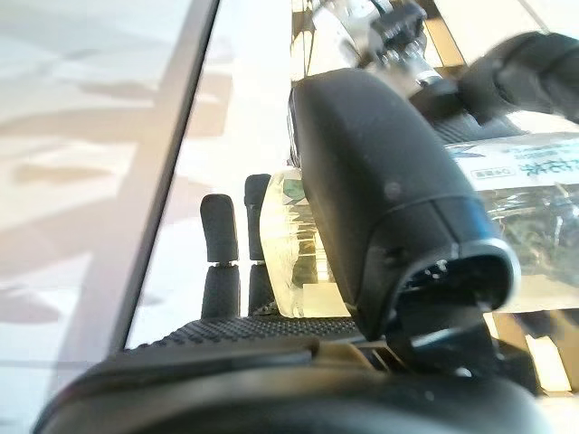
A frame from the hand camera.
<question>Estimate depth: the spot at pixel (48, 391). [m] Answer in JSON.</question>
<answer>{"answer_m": 0.213}</answer>
